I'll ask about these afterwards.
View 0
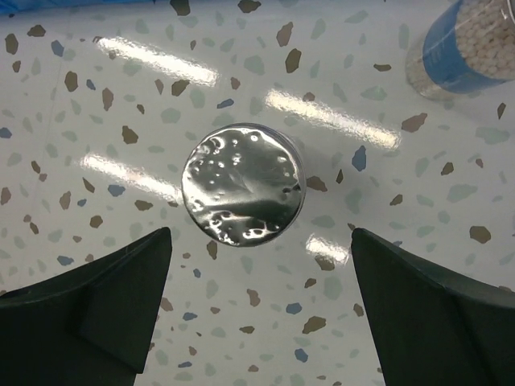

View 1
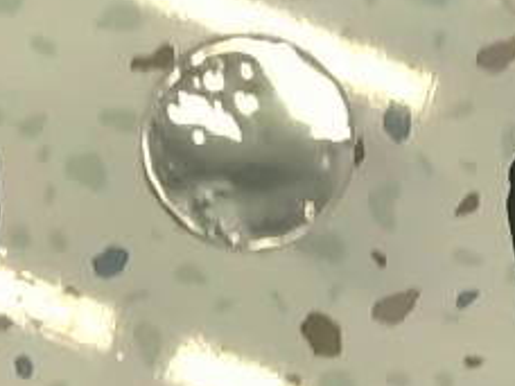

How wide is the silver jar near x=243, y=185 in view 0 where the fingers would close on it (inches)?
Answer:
2.2
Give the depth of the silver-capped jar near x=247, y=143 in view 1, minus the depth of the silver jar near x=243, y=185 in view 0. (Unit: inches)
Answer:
3.6
